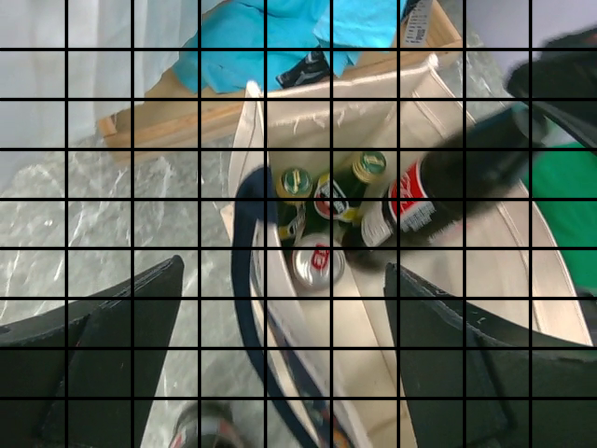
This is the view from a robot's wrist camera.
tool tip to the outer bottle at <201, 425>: 19.7 cm
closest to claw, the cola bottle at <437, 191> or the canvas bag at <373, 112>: the cola bottle
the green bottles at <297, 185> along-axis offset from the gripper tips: 13.0 cm
